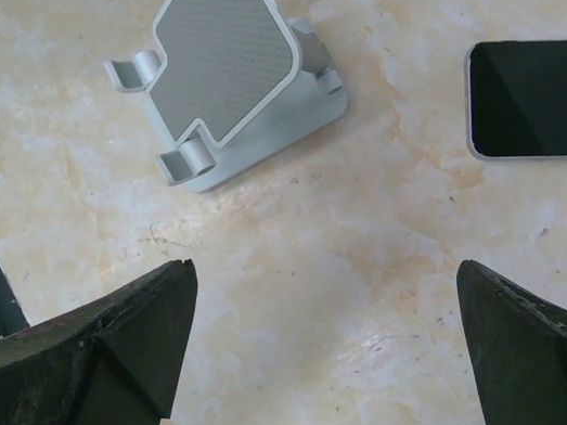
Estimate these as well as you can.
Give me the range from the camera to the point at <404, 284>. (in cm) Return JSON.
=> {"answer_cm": 27.7}
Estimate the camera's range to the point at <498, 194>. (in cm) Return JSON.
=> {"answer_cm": 27.2}
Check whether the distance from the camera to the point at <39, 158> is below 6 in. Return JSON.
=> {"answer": false}
